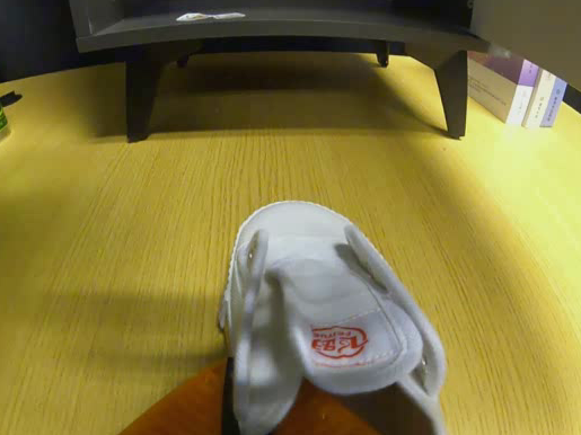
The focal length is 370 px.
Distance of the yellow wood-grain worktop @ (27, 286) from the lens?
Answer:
That's 19.0 cm.
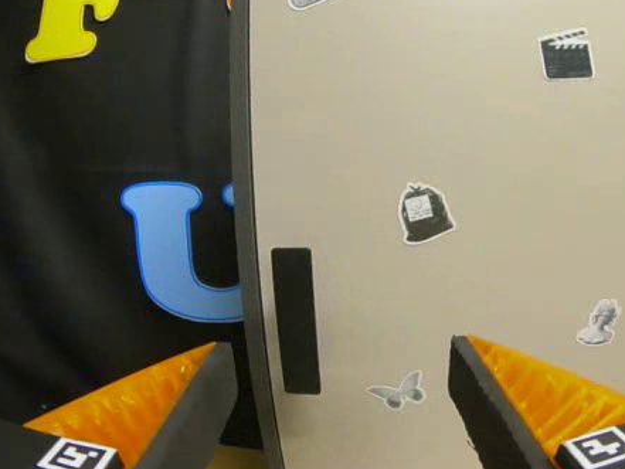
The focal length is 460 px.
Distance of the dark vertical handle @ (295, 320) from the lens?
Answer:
That's 37.3 cm.
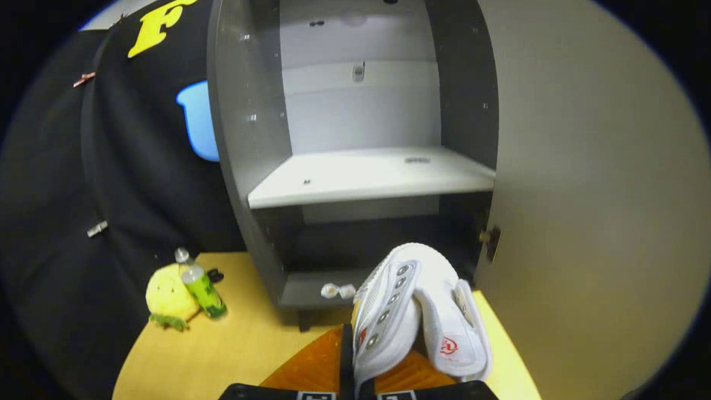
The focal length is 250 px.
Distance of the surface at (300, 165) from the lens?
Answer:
That's 44.0 cm.
